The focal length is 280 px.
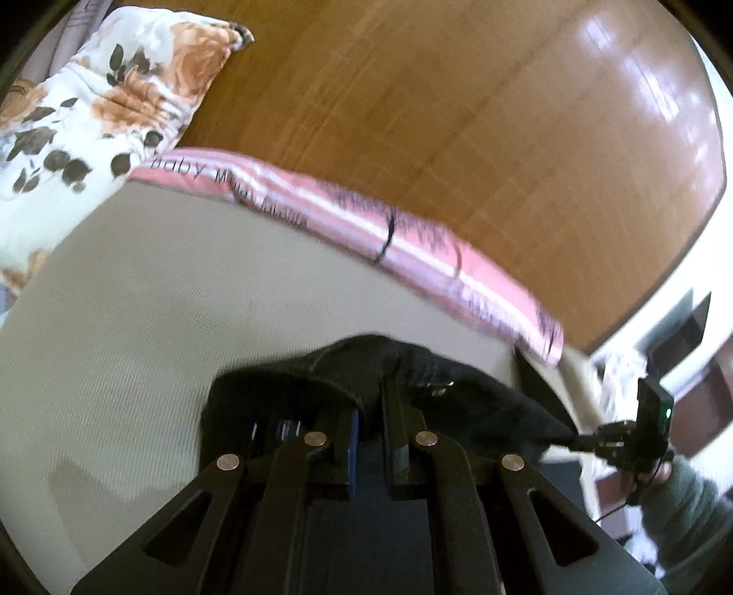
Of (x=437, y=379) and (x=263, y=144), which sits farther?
(x=263, y=144)

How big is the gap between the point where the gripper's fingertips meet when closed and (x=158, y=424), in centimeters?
19.4

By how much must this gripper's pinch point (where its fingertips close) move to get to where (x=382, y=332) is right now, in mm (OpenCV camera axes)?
(21, -3, 266)

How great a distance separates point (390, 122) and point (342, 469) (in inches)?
21.54

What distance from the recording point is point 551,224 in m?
0.587

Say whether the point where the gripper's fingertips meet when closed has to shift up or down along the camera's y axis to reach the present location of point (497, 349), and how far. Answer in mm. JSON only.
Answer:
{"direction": "down", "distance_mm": 52}

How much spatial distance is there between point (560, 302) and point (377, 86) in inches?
32.37

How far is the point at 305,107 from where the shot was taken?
1.358ft

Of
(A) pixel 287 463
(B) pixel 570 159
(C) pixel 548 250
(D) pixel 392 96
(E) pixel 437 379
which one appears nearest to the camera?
(A) pixel 287 463

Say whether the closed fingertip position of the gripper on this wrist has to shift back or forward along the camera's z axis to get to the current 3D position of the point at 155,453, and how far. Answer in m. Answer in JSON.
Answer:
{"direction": "forward", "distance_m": 0.030}

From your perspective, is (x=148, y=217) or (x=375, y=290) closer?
(x=148, y=217)

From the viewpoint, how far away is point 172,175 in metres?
0.301

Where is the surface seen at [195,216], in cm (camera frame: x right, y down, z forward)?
(-23.3, -12.6, 31.6)

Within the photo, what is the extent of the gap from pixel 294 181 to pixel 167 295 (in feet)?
0.804

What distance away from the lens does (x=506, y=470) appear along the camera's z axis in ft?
0.203

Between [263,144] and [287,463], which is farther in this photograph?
[263,144]

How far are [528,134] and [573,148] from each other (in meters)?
0.133

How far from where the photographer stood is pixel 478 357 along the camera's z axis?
50.7 cm

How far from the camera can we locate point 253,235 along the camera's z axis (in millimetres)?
357

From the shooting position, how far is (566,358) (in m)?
0.816

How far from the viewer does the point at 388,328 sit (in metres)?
0.406

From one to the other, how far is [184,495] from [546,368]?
881 mm

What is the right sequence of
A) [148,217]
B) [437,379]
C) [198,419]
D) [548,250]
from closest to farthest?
[437,379], [198,419], [148,217], [548,250]

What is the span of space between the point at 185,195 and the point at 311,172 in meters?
0.273

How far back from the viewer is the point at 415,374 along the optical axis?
16.2cm

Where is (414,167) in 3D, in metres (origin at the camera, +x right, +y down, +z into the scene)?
(0.094, -0.289, 0.515)

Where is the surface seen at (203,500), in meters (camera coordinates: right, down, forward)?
(-0.042, 0.049, 0.051)
